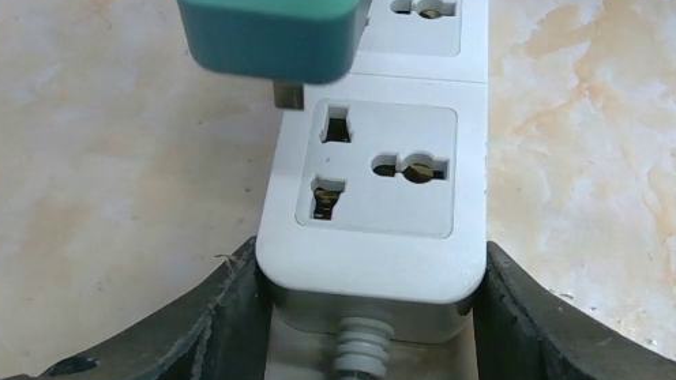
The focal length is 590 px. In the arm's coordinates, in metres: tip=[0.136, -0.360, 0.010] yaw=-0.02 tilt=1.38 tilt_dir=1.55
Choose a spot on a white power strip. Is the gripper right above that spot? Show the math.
White power strip: at (372, 230)
Going straight down, the gripper lands at: (372, 253)
Error right in the picture ≈ 0.000 m
Error up in the picture ≈ -0.006 m, after correcting for the viewing angle (in raw pixels, the point is above the landing spot)
Picture right, in the arm's axes = (cos(yaw), sin(yaw)) = (cos(-0.02), sin(-0.02)) = (1.000, -0.020)
Picture up, in the arm's axes = (-sin(yaw), cos(yaw)) = (0.020, 1.000)
Move = error right * picture right + error up * picture up = 0.000 * (1.000, -0.020) + (-0.006) * (0.020, 1.000) = (0.000, -0.006) m
Goal = tip + move = (0.136, -0.360) + (0.000, -0.006) = (0.136, -0.366) m
Distance to move = sqrt(0.000^2 + (-0.006)^2) = 0.006 m
Lined up (within 0.02 m)? 0.006 < 0.02, so yes
